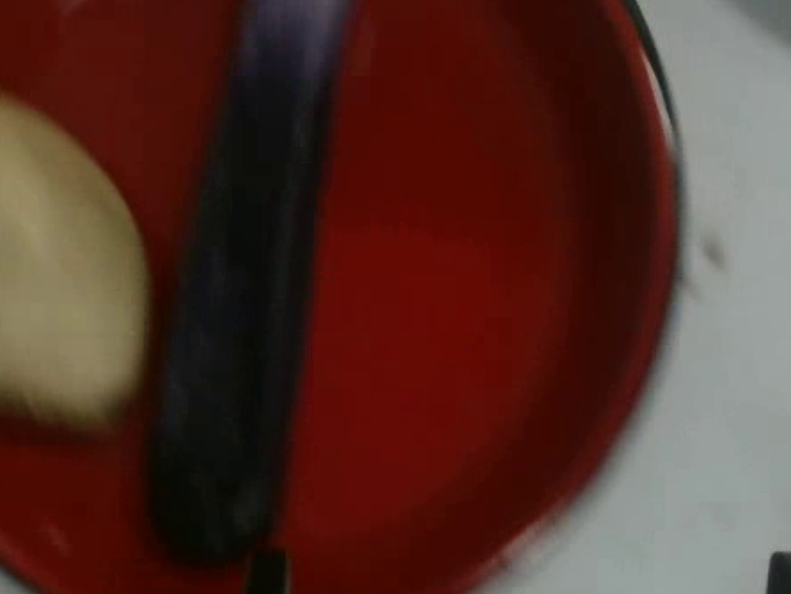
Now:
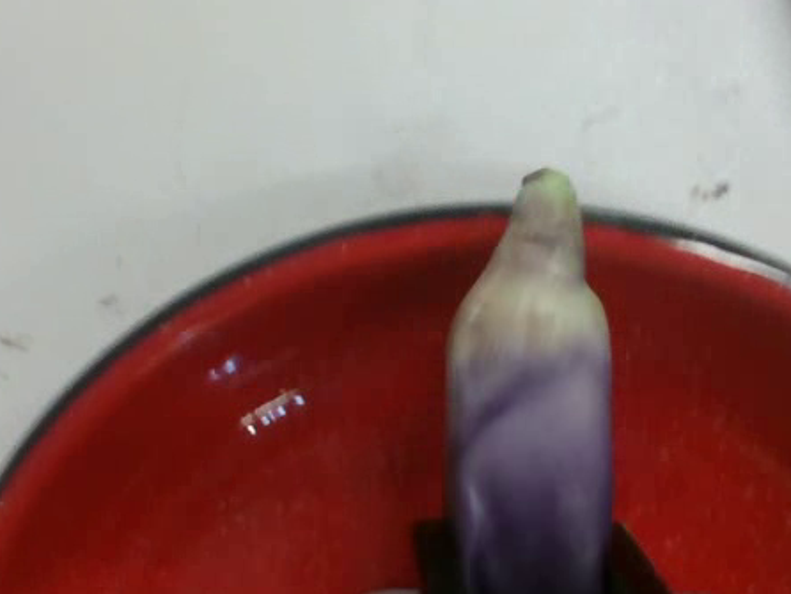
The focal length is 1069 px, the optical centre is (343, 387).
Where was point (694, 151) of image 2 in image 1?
out of view
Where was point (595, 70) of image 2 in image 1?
out of view
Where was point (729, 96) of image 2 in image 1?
out of view
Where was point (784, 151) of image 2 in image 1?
out of view
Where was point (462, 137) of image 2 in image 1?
out of view
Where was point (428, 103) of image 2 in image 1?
out of view
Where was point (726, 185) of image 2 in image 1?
out of view
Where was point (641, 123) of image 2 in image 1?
out of view
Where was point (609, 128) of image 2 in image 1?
out of view
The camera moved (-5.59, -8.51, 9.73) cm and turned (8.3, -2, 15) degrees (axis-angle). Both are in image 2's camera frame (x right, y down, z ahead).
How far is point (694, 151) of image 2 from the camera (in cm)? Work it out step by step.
In image 1: out of view, so can't triangulate
Depth ≈ 24.2 cm
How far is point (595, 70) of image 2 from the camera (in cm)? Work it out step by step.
In image 1: out of view, so can't triangulate
Depth ≈ 24.6 cm
